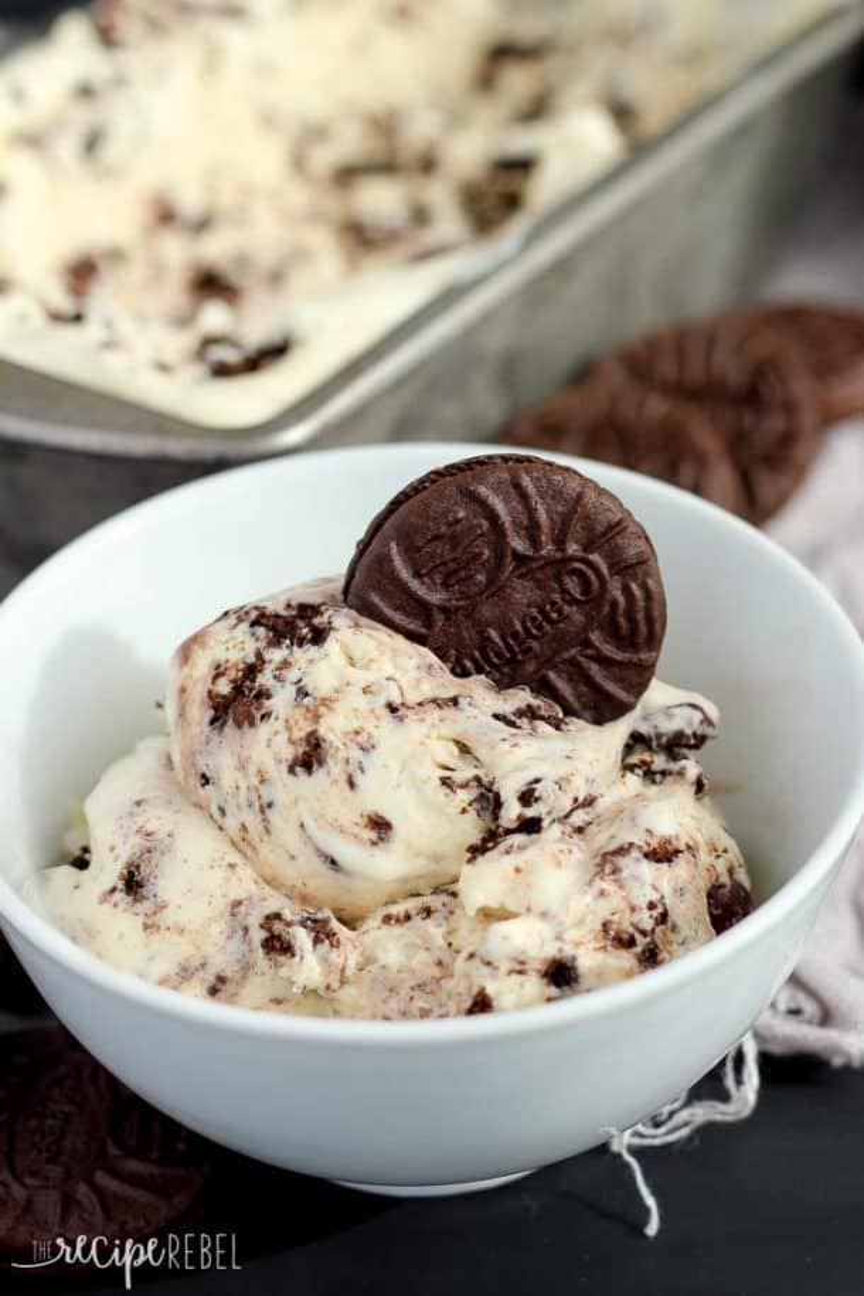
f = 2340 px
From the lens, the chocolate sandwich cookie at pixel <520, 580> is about 36.0cm away.
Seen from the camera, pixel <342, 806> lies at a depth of 34.4cm.
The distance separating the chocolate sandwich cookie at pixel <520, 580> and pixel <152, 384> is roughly 14.6cm.
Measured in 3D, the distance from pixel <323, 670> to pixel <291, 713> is 0.8cm.
